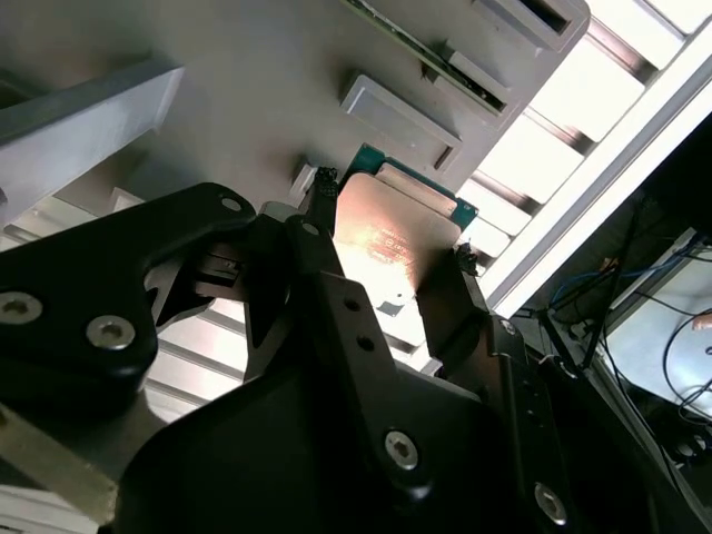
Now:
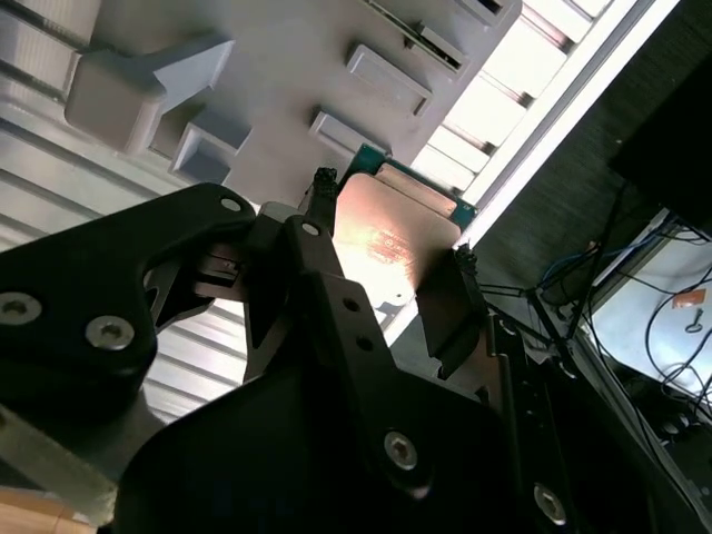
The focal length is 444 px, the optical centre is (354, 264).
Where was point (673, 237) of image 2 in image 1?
[695, 257]
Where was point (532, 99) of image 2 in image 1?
[592, 143]
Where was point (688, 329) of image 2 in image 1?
[708, 351]
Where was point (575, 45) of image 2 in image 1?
[658, 72]
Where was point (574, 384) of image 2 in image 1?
on the gripper
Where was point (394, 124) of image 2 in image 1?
hidden
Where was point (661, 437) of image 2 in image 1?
[675, 458]
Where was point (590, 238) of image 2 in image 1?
[605, 254]
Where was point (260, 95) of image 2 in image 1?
[223, 140]
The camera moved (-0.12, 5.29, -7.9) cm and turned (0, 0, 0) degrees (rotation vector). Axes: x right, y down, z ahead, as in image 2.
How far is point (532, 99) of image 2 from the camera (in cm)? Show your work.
In image 1: (592, 143)
Lens distortion: small
Corrected for the turn = (592, 143) rotated by (0, 0, 0) degrees = (592, 143)
Disparity in x = 592 − 532 = 60 px
Pixels from centre = 592 − 354 = 238 px
Depth = (focal length × move right − pixels from centre × move ahead) / disparity = (444 × (-0.12) − 238 × (-7.9)) / 60 = (-53.28 − (-1880.2)) / 60 = 1826.92 / 60 = 30.4 cm
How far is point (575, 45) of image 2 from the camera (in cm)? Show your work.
In image 1: (658, 72)
Lens distortion: small
Corrected for the turn = (658, 72) rotated by (0, 0, 0) degrees = (658, 72)
Disparity in x = 658 − 575 = 83 px
Pixels from centre = 658 − 354 = 304 px
Depth = (focal length × move right − pixels from centre × move ahead) / disparity = (444 × (-0.12) − 304 × (-7.9)) / 83 = (-53.28 − (-2401.6)) / 83 = 2348.32 / 83 = 28.3 cm
